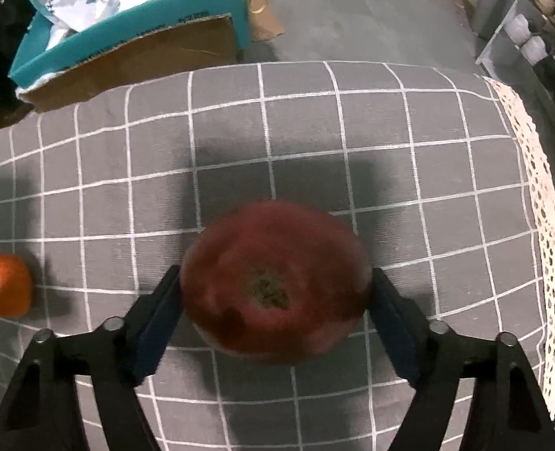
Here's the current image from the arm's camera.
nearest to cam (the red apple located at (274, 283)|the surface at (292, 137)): The red apple located at (274, 283)
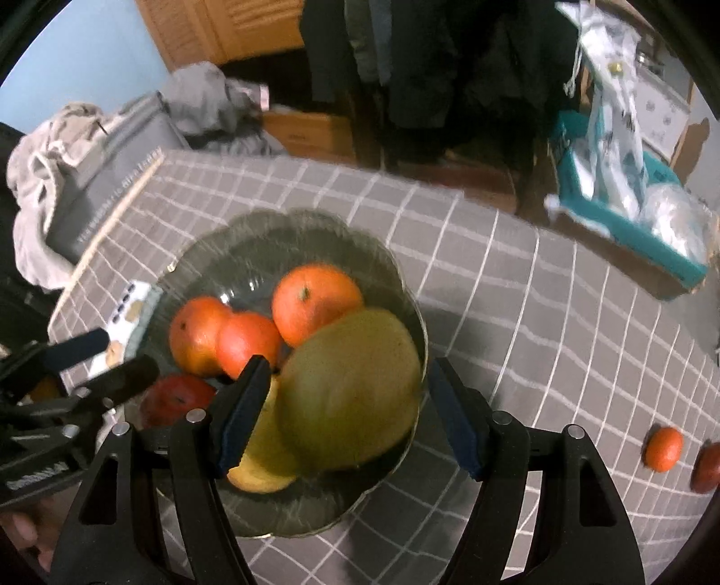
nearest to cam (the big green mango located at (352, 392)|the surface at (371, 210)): The big green mango located at (352, 392)
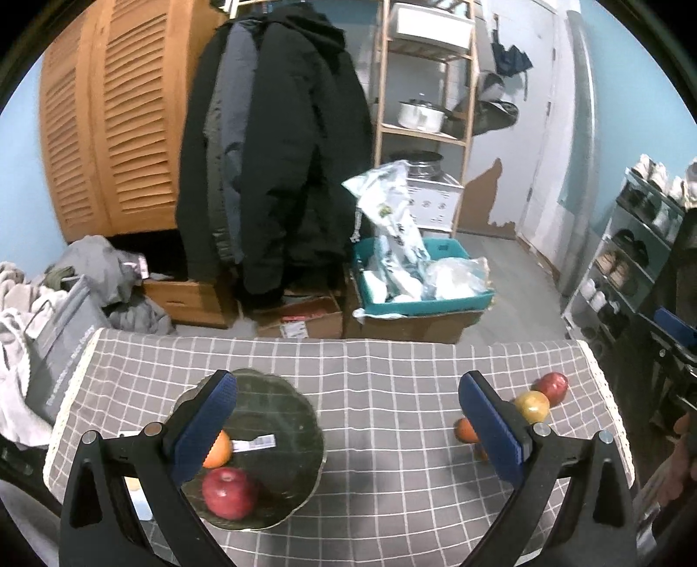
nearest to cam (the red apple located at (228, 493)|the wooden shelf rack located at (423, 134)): The red apple
